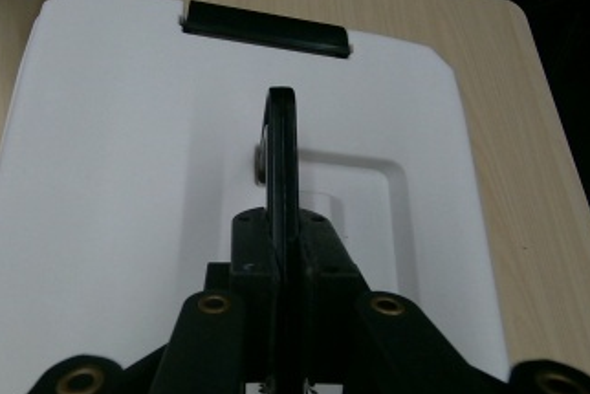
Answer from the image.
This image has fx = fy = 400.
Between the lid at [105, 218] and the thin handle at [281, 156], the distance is 51 mm.
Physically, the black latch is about 65 mm in length.
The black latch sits 151 mm from the camera.
